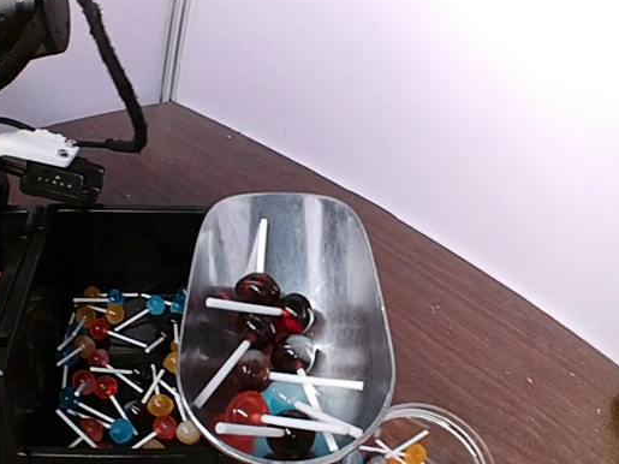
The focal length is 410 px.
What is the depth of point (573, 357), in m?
0.427
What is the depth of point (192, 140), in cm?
64.7
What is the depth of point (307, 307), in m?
0.138
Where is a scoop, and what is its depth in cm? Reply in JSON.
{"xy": [317, 254], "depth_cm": 14.8}
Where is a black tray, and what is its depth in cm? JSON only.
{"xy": [125, 248], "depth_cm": 27.8}
